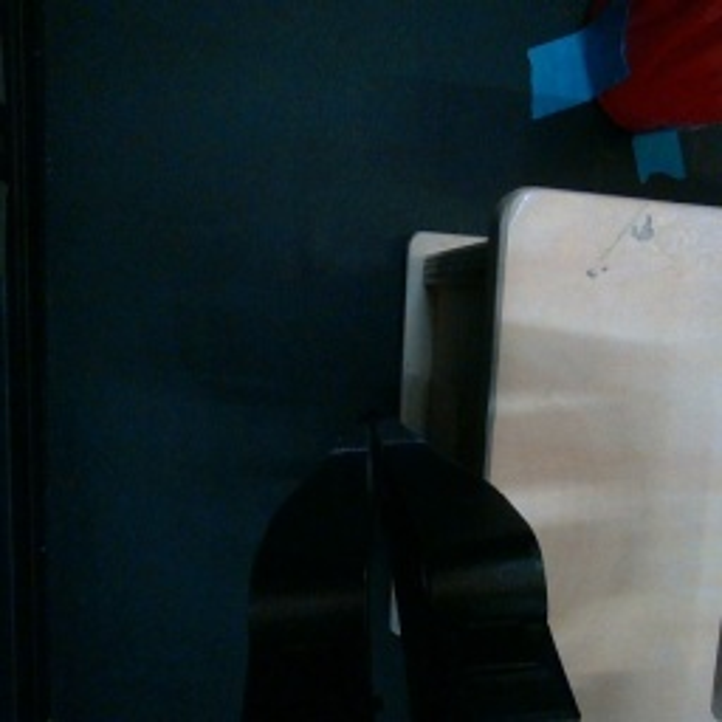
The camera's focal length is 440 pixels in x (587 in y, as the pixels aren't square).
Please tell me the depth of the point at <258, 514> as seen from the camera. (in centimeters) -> 23.2 centimeters
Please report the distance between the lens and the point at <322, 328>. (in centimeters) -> 22.7 centimeters
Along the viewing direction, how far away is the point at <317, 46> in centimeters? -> 21.5 centimeters
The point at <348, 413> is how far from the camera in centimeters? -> 23.0 centimeters
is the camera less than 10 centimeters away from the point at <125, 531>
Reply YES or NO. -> NO
